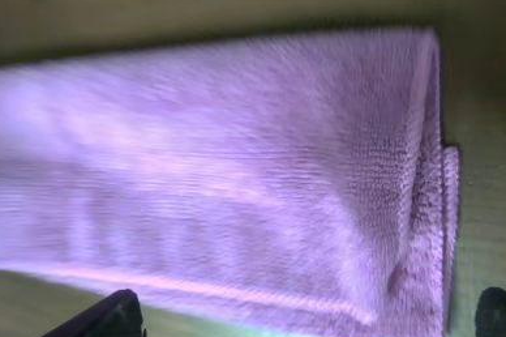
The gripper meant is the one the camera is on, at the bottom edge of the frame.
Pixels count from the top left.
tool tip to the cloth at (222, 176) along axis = 0.086 m.
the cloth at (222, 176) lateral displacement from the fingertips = Left 0.034 m.
